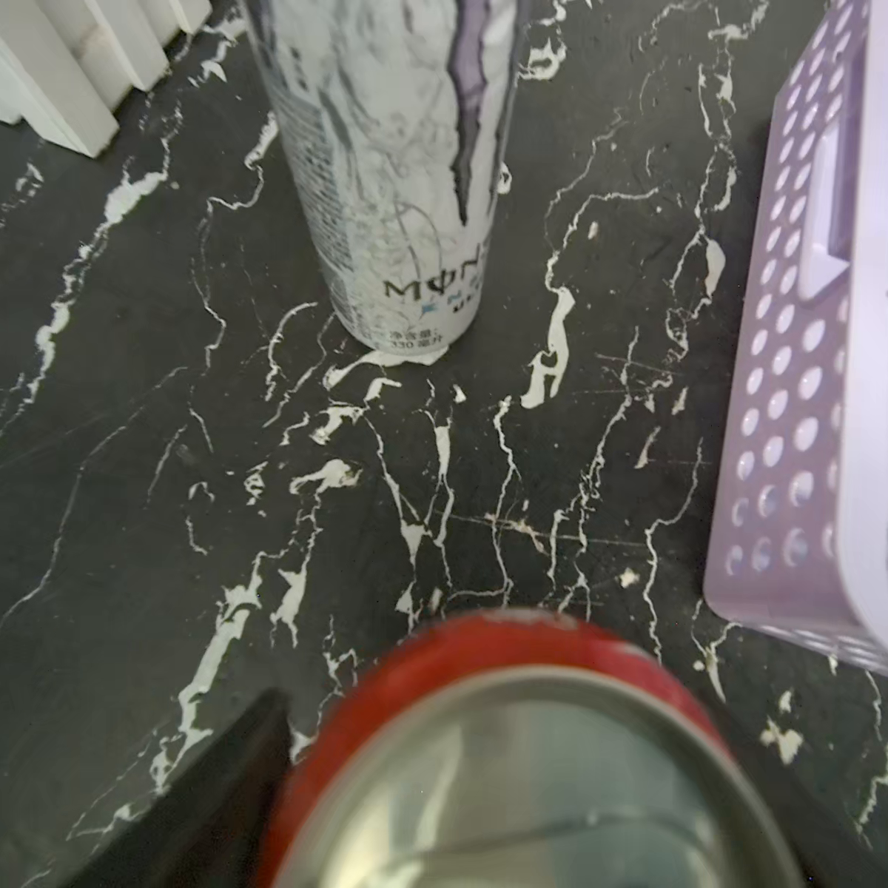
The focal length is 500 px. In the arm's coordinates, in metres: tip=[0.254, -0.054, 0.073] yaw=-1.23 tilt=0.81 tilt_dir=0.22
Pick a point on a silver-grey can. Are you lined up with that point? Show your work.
Silver-grey can: pixel (388, 177)
Where the gripper would land if it went straight down: (465, 675)
Error right in the image ~ -0.025 m
Error up in the image ~ 0.098 m
Image right, in the arm's axes = (cos(yaw), sin(yaw)) = (cos(-1.23), sin(-1.23)) = (0.334, -0.942)
Image up, in the arm's axes = (-sin(yaw), cos(yaw)) = (0.942, 0.334)
Move = error right * image right + error up * image up = -0.025 * (0.334, -0.942) + 0.098 * (0.942, 0.334) = (0.084, 0.056) m
Target = tip + move = (0.254, -0.054) + (0.084, 0.056) = (0.338, 0.002) m
Distance to move = sqrt(0.084**2 + 0.056**2) = 0.101 m
Lined up (within 0.02 m)? 0.101 >= 0.02, so no
